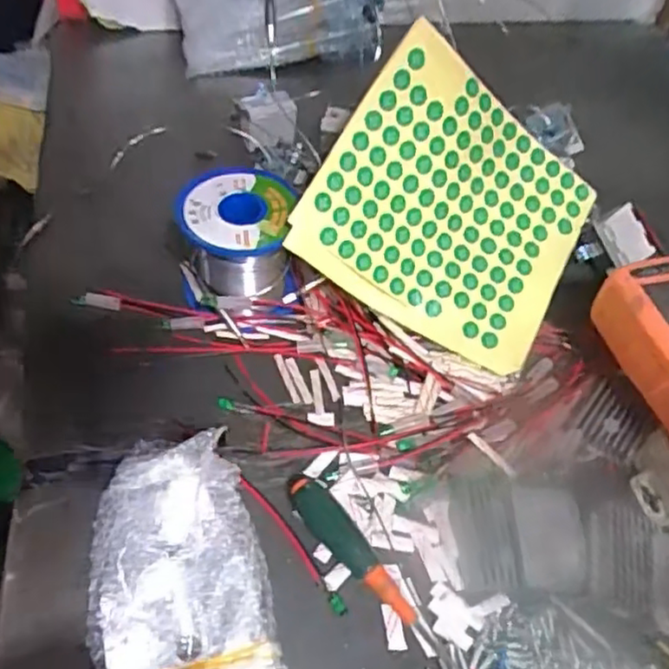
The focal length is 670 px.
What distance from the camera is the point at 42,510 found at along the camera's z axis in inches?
11.94

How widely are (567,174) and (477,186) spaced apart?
0.204 feet

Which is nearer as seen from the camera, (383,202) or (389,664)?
(389,664)

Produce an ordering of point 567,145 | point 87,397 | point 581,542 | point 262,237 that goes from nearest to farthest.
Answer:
1. point 581,542
2. point 262,237
3. point 87,397
4. point 567,145

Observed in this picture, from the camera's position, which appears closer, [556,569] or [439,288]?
[556,569]

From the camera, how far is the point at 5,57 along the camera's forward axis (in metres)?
1.043

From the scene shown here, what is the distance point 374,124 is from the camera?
34.9 cm

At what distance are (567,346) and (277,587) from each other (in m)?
0.215

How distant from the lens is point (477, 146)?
0.380 meters

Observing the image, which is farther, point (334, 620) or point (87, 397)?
point (87, 397)

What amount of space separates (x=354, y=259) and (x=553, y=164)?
5.41 inches

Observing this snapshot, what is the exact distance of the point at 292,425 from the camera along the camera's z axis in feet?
1.126

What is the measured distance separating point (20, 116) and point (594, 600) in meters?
0.956

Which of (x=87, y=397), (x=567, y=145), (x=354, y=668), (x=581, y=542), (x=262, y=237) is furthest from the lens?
(x=567, y=145)

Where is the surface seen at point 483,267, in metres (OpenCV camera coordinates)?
(0.084, -0.038, 0.386)

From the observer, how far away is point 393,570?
295 mm

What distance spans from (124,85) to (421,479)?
43.6cm

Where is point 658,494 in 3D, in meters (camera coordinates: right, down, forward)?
(0.159, 0.079, 0.330)

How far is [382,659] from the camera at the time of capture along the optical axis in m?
0.274

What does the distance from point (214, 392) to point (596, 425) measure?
0.202 metres

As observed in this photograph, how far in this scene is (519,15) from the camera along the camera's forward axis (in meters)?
0.682

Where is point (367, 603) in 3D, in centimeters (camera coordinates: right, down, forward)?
(1.4, 11.6, 28.6)

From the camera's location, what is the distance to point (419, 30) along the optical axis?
1.120 ft
